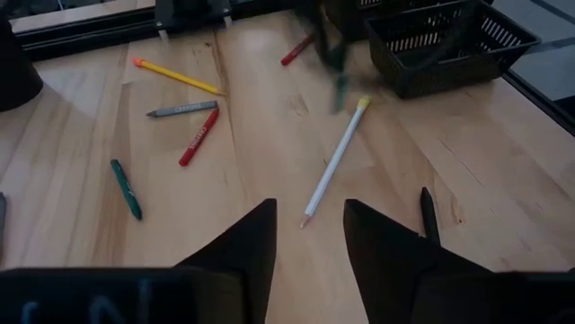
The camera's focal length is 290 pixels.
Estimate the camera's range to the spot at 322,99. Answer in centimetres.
35.5 centimetres.

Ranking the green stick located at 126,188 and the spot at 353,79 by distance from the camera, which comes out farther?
The spot at 353,79.

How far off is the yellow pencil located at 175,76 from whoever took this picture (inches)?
15.8 inches.

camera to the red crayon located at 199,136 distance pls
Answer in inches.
12.8 inches.

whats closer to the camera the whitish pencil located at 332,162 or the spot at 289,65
The whitish pencil located at 332,162.

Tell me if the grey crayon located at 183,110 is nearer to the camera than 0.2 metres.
No.

